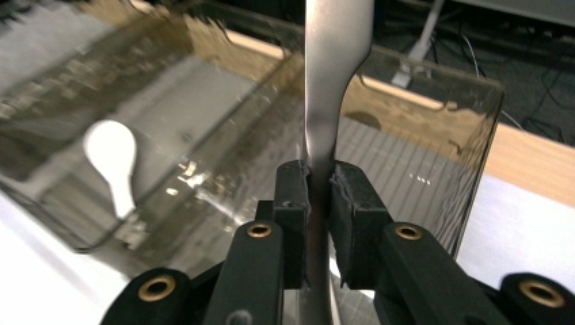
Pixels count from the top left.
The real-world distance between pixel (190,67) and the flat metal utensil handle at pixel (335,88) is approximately 33.1 cm.
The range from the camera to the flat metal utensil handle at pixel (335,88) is 8.5 cm.
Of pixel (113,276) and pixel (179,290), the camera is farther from pixel (113,276).
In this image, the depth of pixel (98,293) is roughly 22.8 cm.
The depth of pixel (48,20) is 40.5 cm.
